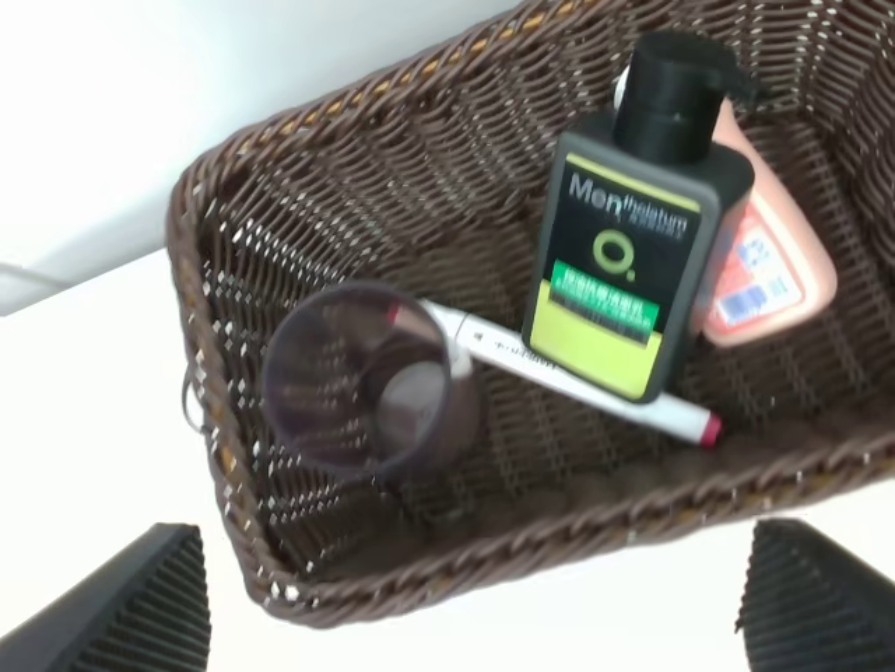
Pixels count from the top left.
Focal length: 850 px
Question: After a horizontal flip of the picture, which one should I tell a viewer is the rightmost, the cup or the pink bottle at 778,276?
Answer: the cup

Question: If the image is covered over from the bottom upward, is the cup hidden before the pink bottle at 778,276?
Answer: yes

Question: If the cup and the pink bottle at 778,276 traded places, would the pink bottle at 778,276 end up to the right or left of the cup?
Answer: left

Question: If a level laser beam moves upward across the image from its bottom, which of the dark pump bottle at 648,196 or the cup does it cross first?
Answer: the cup

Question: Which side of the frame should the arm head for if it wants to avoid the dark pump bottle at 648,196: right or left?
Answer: left

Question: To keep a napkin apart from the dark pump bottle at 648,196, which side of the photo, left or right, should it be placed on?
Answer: left

